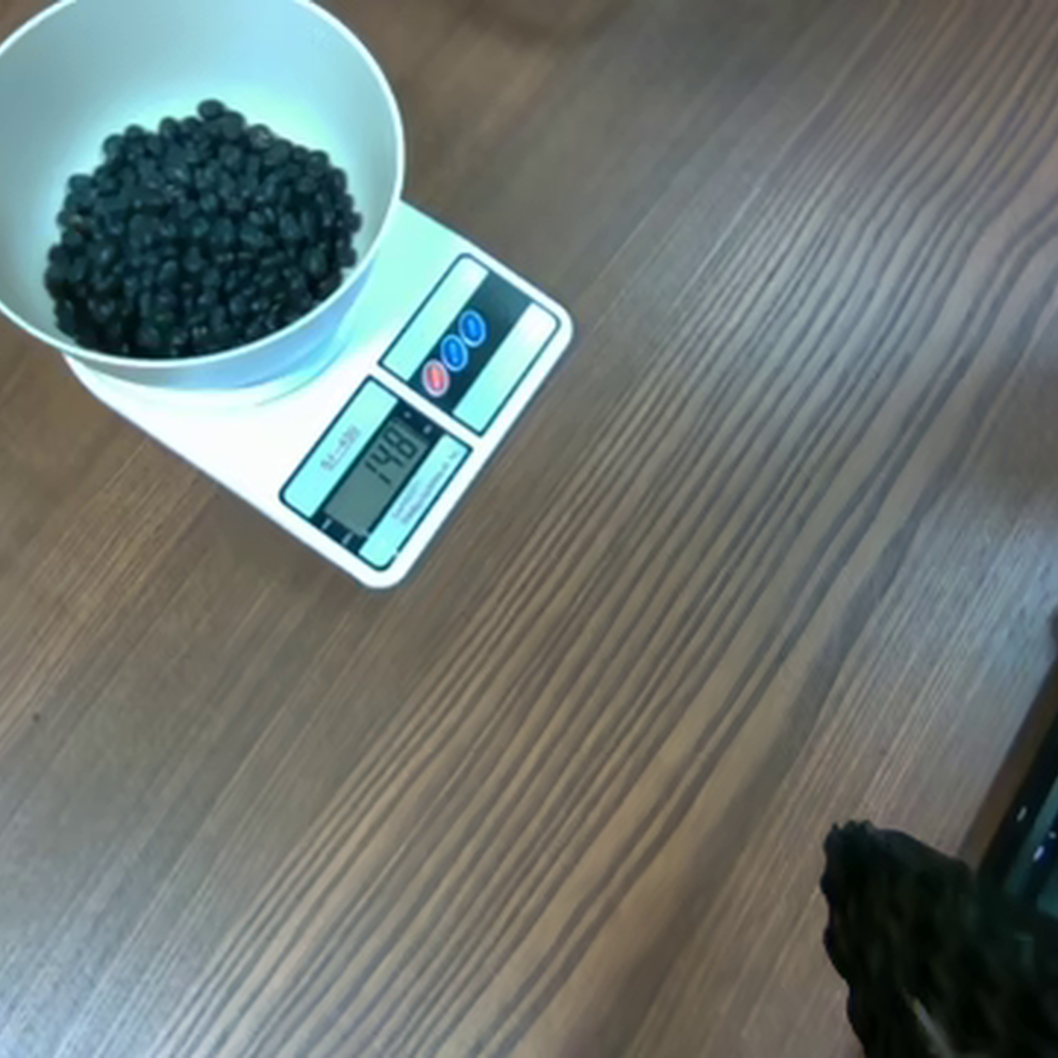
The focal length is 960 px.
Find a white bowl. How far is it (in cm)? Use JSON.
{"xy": [113, 63], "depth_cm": 38.7}
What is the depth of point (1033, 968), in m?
0.069
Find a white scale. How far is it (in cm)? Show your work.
Position in the image: (354, 445)
Opposite edges: (228, 486), (418, 214)
Span in pixels = sqrt((418 - 228)^2 + (486 - 214)^2) = 332 px
Real span: about 15.0 cm
Distance = focal length * real span / span in pixels = 960 * 15.0 / 332 = 43.4 cm
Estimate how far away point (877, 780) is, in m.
0.396
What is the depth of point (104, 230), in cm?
39.0
